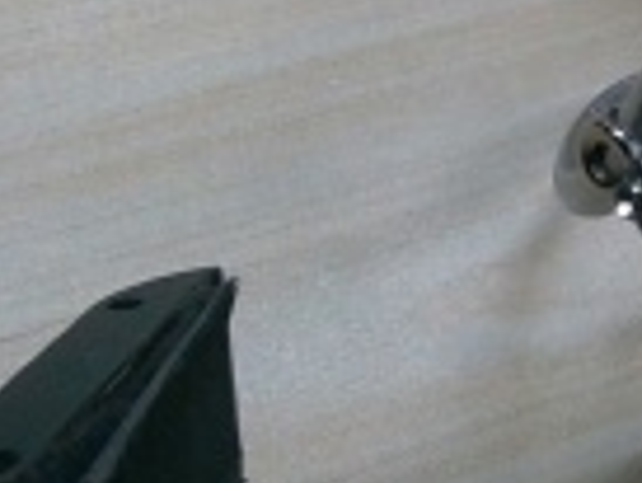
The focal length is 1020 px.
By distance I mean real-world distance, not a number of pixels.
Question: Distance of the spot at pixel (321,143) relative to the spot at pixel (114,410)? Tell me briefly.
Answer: 0.082 m or so.

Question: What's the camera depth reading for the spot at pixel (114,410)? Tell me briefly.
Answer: The spot at pixel (114,410) sits about 0.075 m away.

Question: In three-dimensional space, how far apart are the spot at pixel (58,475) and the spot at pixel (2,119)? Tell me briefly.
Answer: It comes to 0.094 m.

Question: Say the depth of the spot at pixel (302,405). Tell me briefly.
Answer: About 0.134 m.

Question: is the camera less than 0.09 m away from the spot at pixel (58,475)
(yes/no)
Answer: Yes

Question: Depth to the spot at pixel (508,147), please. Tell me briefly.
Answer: It's roughly 0.153 m from the lens.

